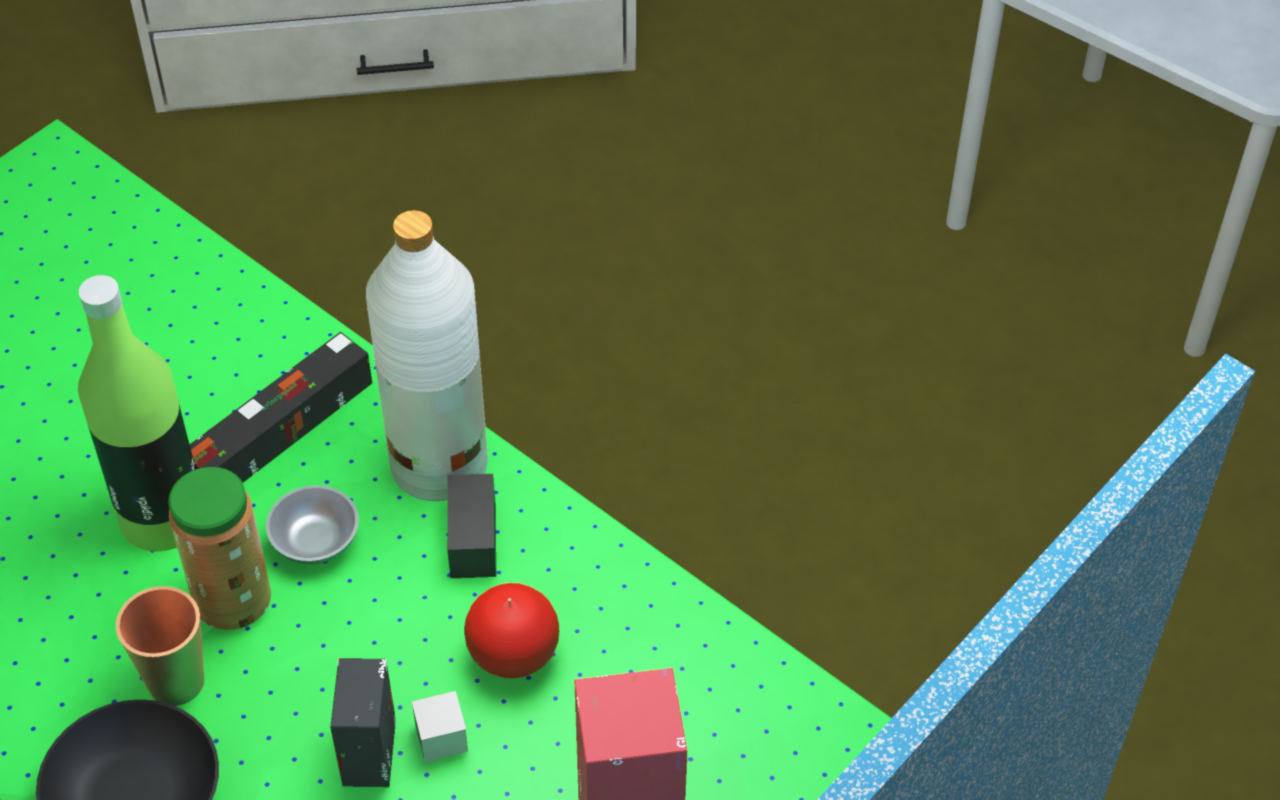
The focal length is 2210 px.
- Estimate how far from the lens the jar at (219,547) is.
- 1.77 m.
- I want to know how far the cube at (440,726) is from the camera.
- 1.77 m.
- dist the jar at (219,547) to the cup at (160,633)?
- 0.11 m.
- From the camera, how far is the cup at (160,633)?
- 1.82 m.
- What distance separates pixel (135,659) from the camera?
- 1.76 m.
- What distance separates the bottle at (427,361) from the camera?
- 1.80 m.
